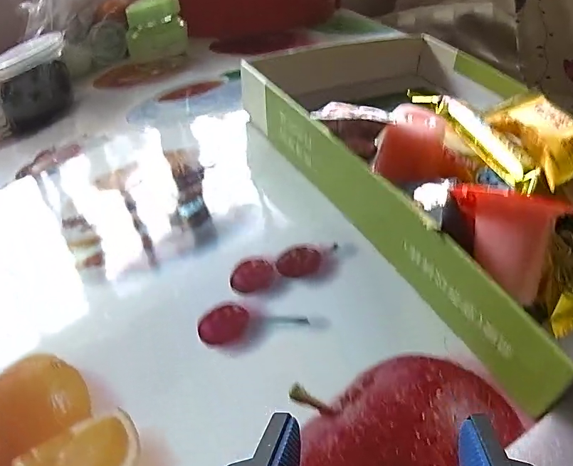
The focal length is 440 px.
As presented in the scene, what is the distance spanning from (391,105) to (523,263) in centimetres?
17.3

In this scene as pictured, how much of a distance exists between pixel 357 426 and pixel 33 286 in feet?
0.53

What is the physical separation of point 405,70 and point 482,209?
0.20 meters

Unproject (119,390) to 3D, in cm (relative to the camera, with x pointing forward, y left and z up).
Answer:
(14.5, 6.3, -5.4)

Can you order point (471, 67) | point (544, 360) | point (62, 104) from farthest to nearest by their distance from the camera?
point (62, 104) → point (471, 67) → point (544, 360)

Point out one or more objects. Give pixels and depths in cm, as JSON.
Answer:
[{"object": "dark jar", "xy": [34, 83], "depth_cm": 30.6}, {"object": "green cardboard box", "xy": [454, 278], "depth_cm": 14.3}]

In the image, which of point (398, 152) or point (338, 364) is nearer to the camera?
point (338, 364)

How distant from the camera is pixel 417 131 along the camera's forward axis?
0.595 ft

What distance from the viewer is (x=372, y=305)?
0.543 feet

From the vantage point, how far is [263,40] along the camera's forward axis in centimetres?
40.9

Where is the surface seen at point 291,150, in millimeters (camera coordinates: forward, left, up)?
(231, -2, 44)

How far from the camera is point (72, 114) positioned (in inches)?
12.54

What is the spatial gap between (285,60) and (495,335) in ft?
0.70

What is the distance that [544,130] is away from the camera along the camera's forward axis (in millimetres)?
173

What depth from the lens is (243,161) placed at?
242mm

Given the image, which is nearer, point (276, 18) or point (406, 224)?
point (406, 224)

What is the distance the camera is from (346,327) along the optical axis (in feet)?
0.52

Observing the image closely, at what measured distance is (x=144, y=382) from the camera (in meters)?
0.15
